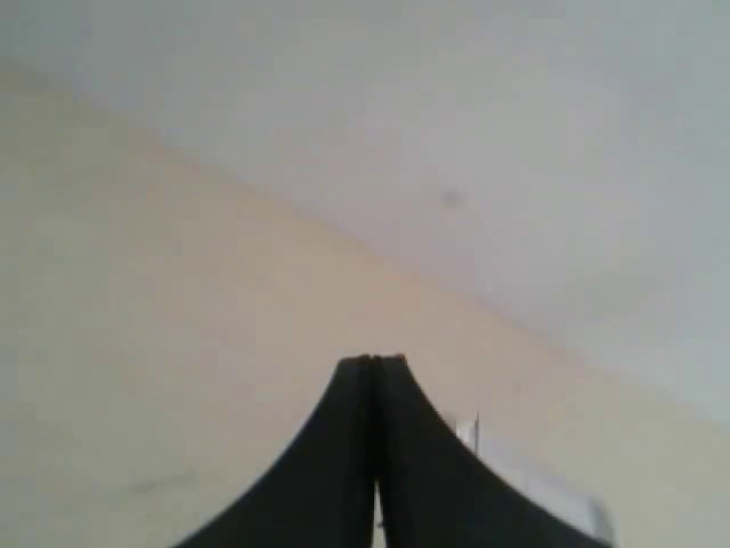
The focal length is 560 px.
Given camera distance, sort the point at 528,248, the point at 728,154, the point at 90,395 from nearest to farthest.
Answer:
the point at 90,395
the point at 728,154
the point at 528,248

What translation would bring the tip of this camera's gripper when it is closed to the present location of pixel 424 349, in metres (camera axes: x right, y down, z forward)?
(0.062, 0.073, 0.461)

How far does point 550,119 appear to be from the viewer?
20.12 inches

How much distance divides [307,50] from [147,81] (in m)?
0.163

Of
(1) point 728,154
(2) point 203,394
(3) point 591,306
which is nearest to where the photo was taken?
(2) point 203,394

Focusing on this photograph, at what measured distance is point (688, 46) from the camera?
0.445 meters

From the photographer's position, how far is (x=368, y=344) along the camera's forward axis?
1.793 ft

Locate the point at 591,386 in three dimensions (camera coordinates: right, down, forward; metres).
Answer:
(0.277, 0.166, 0.685)

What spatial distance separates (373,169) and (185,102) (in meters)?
0.195

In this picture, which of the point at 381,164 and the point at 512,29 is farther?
the point at 381,164

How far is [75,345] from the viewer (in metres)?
0.402

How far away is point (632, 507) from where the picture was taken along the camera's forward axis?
1.901 feet

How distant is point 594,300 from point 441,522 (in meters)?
0.661

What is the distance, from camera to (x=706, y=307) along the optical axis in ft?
2.121

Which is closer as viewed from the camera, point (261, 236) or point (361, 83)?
point (361, 83)

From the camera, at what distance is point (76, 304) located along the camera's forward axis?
422 millimetres

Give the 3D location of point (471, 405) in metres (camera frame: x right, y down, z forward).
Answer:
(0.108, 0.156, 0.561)

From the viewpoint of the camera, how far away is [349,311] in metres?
0.562

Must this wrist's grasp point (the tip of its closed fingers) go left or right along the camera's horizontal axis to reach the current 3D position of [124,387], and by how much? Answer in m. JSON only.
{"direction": "left", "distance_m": 0.170}

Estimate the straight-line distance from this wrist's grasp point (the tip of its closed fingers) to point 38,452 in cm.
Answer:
31.7

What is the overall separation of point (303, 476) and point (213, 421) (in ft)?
1.214

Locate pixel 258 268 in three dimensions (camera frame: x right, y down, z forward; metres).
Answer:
(-0.100, 0.019, 0.538)

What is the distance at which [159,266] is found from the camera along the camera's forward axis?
0.482 m

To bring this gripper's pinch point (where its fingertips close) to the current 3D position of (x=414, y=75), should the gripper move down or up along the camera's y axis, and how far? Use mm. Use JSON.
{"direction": "up", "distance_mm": 185}

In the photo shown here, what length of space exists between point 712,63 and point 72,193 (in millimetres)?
537

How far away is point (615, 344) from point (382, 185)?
374 millimetres

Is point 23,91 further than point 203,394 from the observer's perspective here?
Yes
